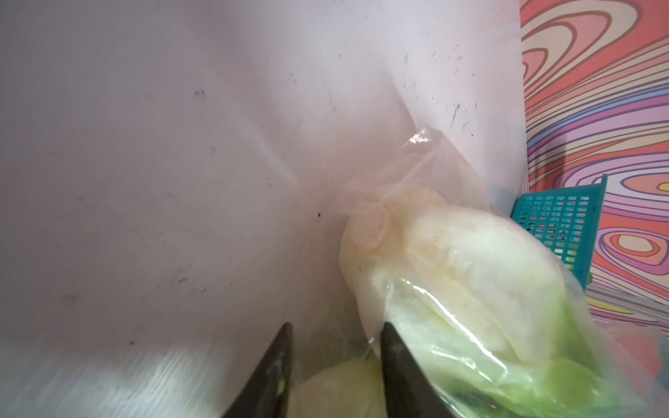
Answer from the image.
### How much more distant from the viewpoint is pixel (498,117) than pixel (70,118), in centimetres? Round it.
About 24 centimeters

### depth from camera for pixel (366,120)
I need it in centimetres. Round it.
About 13 centimeters

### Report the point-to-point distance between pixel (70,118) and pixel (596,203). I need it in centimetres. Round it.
About 53 centimeters

